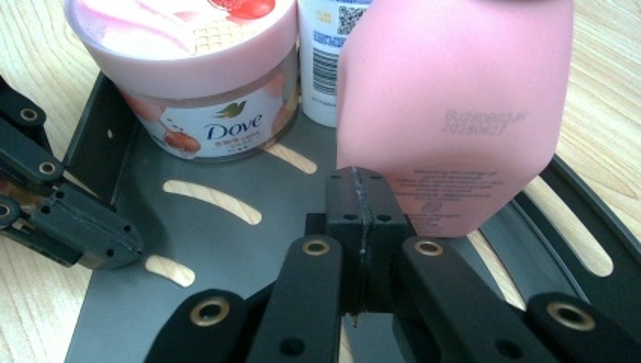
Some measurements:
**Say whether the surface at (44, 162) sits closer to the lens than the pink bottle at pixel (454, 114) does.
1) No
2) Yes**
1

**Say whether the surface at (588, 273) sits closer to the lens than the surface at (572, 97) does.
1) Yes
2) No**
1

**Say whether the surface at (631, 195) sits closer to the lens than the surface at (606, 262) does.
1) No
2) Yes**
1

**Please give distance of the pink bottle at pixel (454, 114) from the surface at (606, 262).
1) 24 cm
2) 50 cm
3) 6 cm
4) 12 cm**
4

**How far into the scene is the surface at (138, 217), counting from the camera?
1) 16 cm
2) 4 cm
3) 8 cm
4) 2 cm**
1

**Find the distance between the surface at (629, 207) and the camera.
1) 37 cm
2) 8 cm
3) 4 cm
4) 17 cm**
4

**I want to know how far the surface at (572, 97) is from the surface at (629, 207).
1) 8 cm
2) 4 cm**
1

